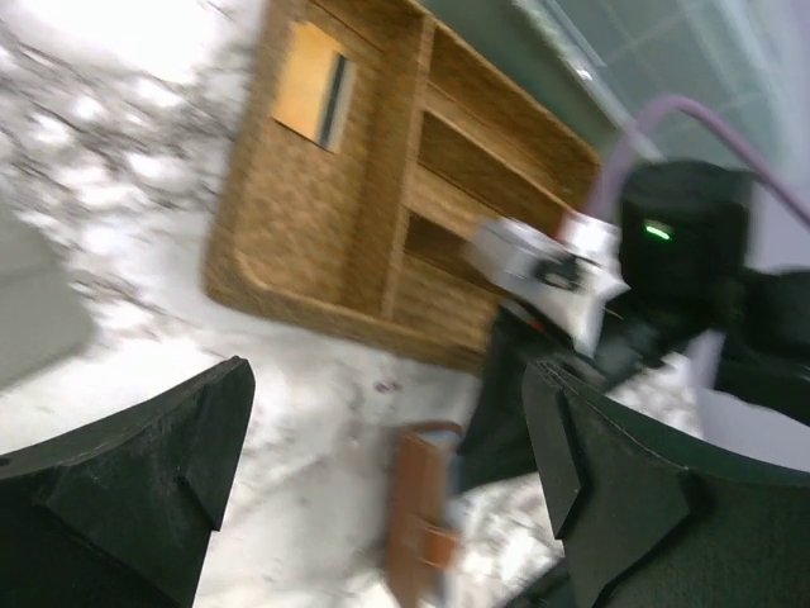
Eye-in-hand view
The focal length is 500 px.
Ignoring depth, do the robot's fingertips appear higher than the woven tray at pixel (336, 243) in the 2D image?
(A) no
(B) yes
(A)
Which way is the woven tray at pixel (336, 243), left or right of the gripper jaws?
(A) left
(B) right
(A)
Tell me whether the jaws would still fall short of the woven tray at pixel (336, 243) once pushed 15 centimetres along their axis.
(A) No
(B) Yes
(B)
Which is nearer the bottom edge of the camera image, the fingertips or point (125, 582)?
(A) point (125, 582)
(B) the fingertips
(A)
